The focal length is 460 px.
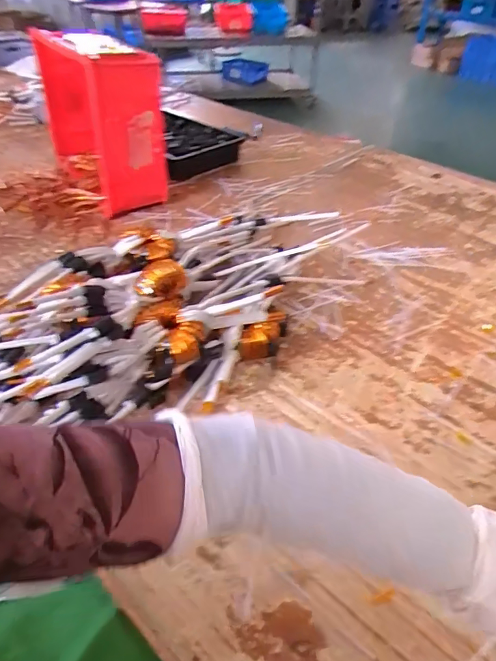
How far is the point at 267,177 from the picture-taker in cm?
116.1

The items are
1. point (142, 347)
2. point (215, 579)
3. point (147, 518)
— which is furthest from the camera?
point (142, 347)

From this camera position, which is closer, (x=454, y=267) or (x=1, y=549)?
(x=1, y=549)

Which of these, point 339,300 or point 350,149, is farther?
point 350,149

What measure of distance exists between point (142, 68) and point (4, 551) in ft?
2.82

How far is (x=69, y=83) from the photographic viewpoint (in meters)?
0.93

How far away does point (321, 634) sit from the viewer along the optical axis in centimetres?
40.9

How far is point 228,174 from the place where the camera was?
115.3 centimetres

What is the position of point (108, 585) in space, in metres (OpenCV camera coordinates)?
(-0.136, 0.248, 0.443)

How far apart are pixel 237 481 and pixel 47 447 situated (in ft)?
0.35

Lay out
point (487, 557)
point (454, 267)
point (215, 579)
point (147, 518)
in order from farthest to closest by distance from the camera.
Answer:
point (454, 267) > point (215, 579) > point (487, 557) > point (147, 518)

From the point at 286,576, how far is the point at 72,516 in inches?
11.73

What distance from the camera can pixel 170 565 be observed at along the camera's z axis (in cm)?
44.7

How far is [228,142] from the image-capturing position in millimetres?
1169

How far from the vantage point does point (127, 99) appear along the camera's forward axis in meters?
0.89

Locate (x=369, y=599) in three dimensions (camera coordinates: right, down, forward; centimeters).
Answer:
(11.5, 25.4, 43.1)

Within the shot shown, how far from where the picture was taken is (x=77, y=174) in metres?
1.08

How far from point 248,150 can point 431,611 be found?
3.738 ft

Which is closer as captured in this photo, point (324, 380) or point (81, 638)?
point (81, 638)

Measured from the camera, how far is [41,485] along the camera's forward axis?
0.21 meters

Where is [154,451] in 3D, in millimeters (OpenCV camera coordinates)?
(-52, 67, 253)

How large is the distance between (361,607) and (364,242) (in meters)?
0.66

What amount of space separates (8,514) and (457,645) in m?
0.41
